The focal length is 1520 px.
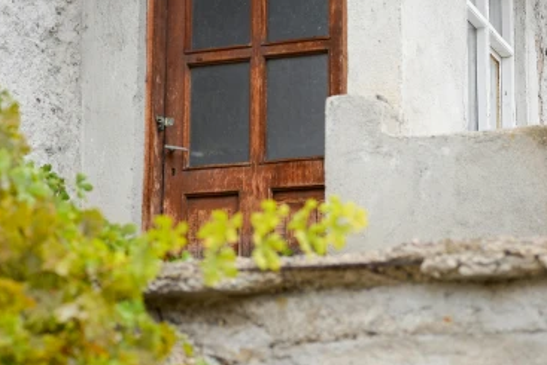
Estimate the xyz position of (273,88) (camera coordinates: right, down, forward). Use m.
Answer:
(0.00, -0.45, 7.29)

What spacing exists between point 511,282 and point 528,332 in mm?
148

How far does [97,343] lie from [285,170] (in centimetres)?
379

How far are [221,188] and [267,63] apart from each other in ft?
2.13

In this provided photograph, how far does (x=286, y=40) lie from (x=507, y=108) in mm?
2200

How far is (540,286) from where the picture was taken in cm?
433

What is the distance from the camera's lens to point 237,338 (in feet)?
15.0

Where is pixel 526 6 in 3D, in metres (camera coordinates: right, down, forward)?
(1.54, -1.07, 9.30)

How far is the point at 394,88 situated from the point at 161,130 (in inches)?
47.1

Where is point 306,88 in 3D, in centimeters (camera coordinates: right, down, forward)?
(16, -45, 723)

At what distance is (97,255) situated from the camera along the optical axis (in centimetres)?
359

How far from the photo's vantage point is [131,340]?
3543 millimetres

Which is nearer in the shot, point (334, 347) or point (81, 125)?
point (334, 347)

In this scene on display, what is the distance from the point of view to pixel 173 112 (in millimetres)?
7457

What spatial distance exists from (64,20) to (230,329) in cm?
328

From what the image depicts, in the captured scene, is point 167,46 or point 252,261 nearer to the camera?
point 252,261

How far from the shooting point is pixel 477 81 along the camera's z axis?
8556mm

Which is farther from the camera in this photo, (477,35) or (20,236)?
(477,35)

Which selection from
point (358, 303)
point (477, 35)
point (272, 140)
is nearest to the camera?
point (358, 303)

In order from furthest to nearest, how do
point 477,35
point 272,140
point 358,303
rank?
point 477,35, point 272,140, point 358,303

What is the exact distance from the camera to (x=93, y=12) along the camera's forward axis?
24.9 ft

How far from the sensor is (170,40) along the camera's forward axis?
24.8 ft

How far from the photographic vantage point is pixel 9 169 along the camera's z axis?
375 cm
